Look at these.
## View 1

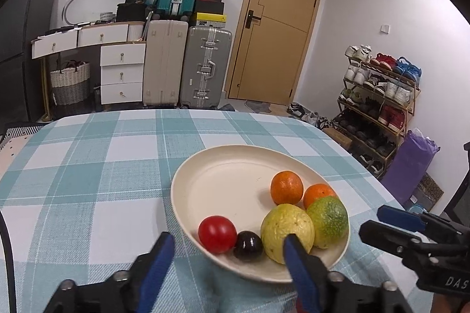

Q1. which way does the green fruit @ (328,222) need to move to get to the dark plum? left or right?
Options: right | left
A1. left

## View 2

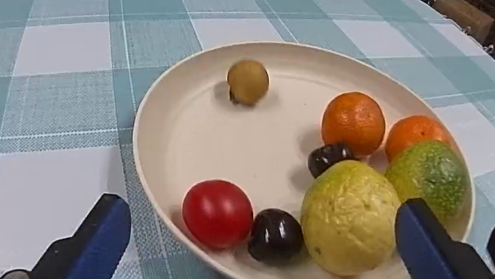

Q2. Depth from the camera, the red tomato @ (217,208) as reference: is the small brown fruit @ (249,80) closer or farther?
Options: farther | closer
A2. farther

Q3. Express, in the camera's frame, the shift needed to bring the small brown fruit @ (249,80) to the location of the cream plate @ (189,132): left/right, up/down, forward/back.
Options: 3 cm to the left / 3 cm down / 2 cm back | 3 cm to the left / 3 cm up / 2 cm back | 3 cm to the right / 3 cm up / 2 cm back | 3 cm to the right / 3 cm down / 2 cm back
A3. 3 cm to the left / 3 cm down / 2 cm back

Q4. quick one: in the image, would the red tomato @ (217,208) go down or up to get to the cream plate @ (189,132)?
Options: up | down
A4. up

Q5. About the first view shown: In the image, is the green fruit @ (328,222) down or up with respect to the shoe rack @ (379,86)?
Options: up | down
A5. down

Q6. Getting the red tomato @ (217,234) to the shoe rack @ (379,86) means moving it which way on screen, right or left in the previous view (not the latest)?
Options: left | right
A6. right

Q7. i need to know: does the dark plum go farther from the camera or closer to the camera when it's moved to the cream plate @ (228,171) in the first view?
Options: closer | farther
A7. farther

